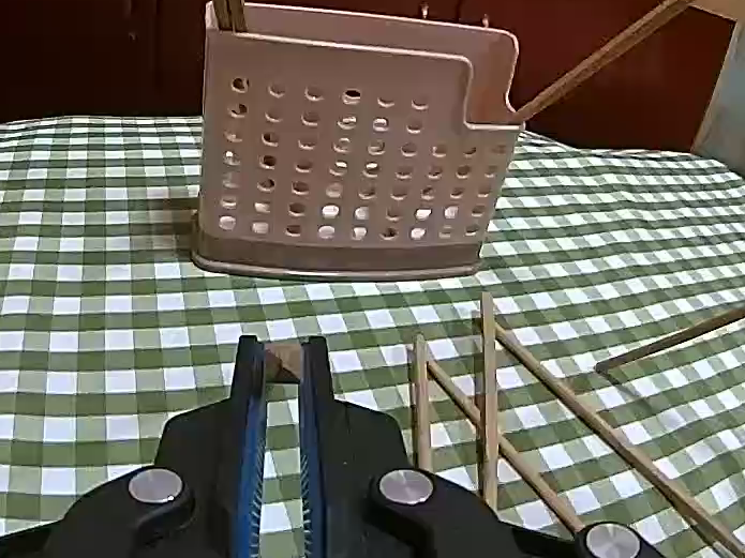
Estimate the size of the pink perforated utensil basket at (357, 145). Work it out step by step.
Real span ~ 15.4 cm
Edge pixels: (351, 275), (367, 14)
Span in the image = sqrt((367 - 351)**2 + (275 - 14)**2) = 261 px
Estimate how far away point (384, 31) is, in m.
0.38
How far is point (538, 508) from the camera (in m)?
0.26
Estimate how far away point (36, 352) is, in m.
0.31
